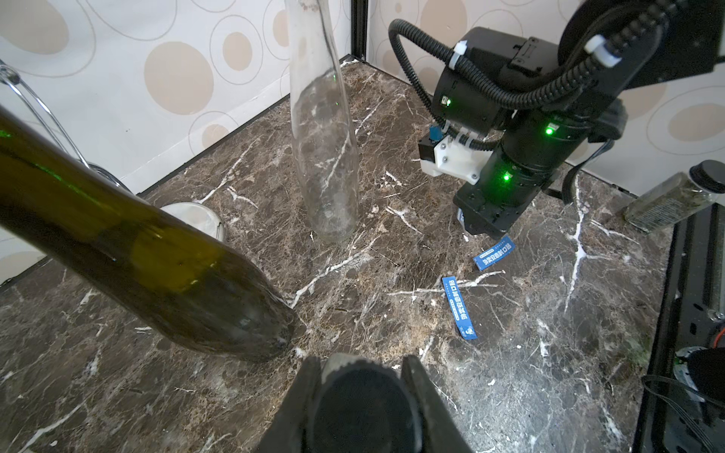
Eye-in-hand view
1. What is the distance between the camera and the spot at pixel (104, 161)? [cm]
39.1
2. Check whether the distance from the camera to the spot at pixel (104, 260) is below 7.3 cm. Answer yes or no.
No
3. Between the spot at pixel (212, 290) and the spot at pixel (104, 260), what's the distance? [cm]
5.8
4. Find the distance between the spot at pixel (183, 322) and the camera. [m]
0.156
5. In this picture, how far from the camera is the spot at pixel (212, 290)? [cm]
15.8
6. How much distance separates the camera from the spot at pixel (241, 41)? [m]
0.457
